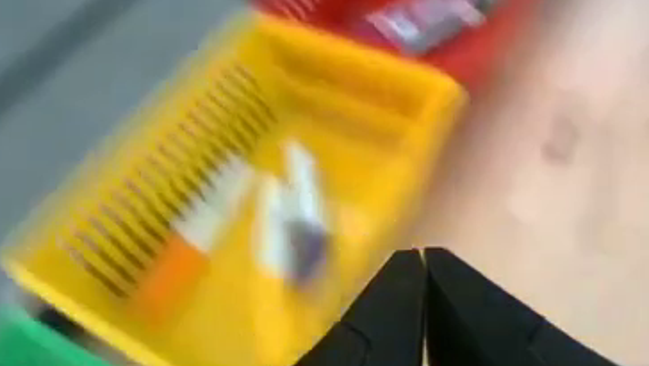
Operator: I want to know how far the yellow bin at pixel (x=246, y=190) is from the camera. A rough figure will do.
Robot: About 29 centimetres.
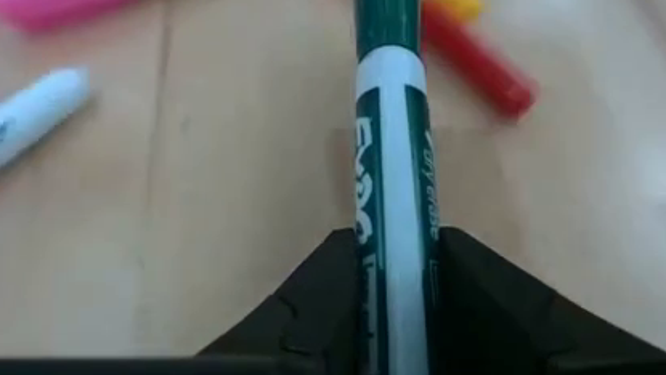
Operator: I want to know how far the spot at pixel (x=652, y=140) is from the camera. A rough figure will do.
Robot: About 15 centimetres.
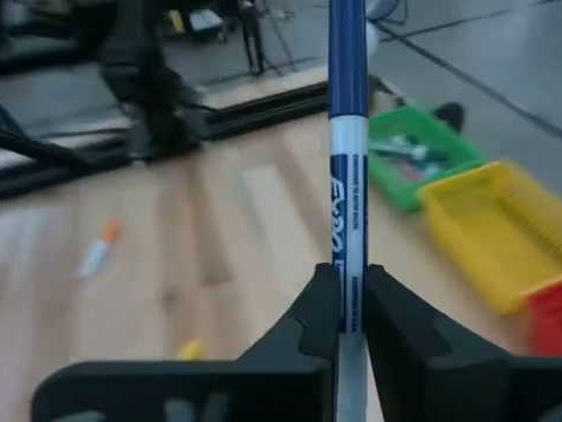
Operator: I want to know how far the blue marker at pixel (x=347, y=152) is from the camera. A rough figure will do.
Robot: About 10 centimetres.
